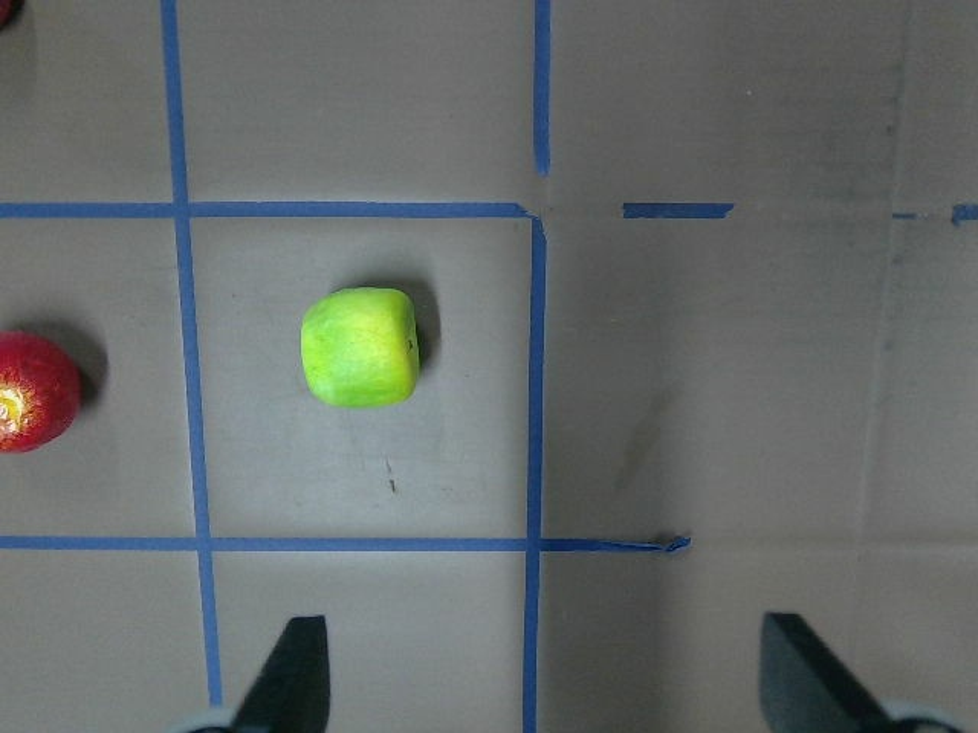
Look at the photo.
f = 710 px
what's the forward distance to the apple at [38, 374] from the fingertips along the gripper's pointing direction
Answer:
Close to 283 mm.
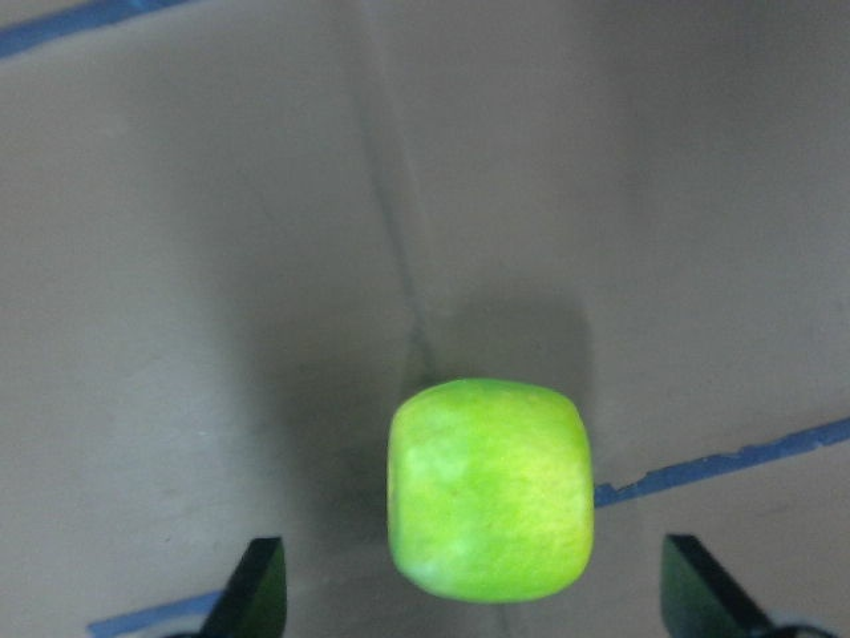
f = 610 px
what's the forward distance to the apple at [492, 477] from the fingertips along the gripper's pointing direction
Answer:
Close to 39 mm.
